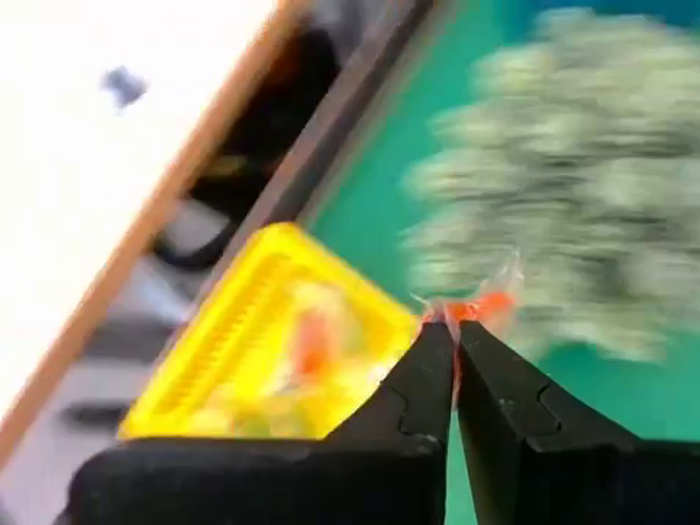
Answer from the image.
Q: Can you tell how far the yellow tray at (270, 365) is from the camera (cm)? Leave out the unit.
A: 31.6
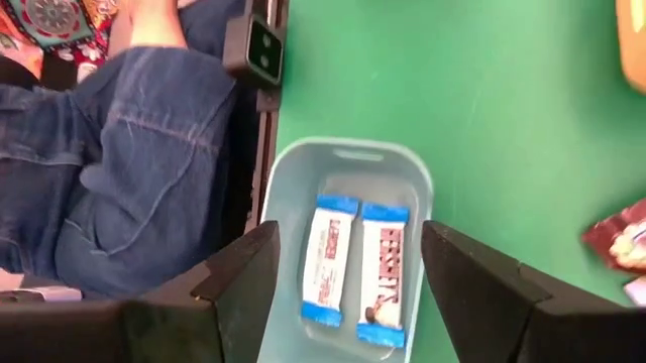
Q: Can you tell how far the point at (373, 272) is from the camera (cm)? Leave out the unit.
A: 23.1
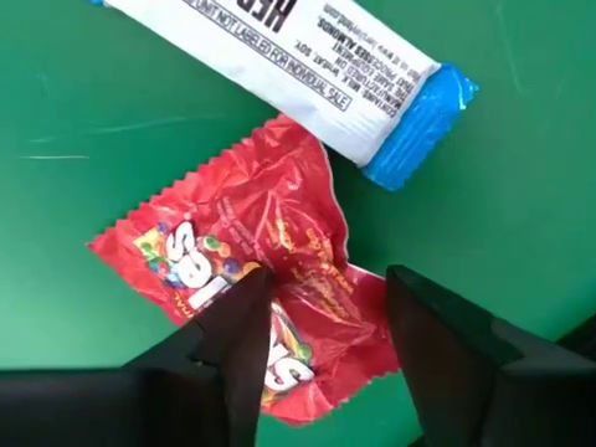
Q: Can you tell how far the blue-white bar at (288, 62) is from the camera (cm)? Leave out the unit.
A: 9.1
